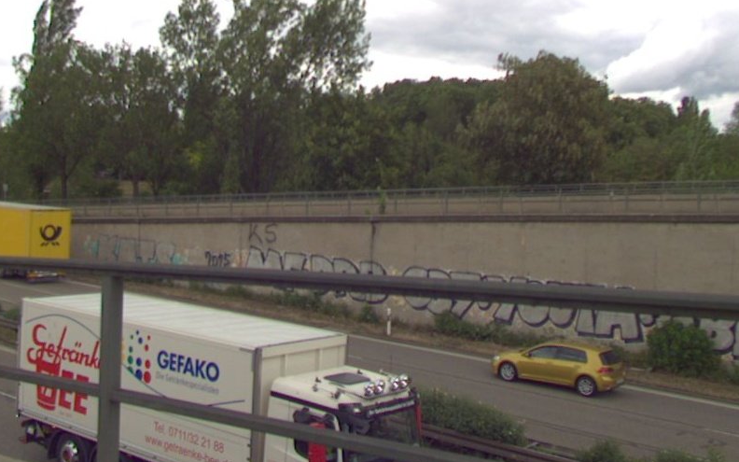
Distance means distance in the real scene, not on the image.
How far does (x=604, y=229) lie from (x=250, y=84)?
3096cm

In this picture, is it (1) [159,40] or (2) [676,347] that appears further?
(1) [159,40]

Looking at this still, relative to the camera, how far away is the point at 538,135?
45.9 metres

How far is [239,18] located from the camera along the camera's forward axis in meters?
68.3

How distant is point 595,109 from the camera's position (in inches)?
1784

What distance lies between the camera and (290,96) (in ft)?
207

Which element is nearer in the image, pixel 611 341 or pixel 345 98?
pixel 611 341

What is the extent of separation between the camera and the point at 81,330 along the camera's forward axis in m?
18.4

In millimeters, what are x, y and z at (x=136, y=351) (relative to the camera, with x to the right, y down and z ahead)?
(-4415, 2204, 17317)

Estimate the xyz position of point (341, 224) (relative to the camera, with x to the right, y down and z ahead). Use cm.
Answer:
(-131, -29, 4210)

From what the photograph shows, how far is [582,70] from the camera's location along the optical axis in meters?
47.0

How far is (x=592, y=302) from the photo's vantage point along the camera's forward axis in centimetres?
3566

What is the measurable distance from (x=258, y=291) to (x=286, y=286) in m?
1.75

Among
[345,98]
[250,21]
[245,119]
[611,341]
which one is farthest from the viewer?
[250,21]

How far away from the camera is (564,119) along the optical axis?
46.8 meters

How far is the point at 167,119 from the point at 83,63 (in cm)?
1119

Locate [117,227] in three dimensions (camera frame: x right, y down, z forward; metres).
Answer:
(-14.46, -0.20, 52.03)

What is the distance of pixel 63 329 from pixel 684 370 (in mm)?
22651

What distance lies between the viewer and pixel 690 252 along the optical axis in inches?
1323

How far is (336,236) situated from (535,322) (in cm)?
1005

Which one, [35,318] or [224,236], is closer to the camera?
[35,318]

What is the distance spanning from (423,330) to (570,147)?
39.9 ft

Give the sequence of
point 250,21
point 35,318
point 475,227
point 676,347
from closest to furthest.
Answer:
point 35,318 → point 676,347 → point 475,227 → point 250,21
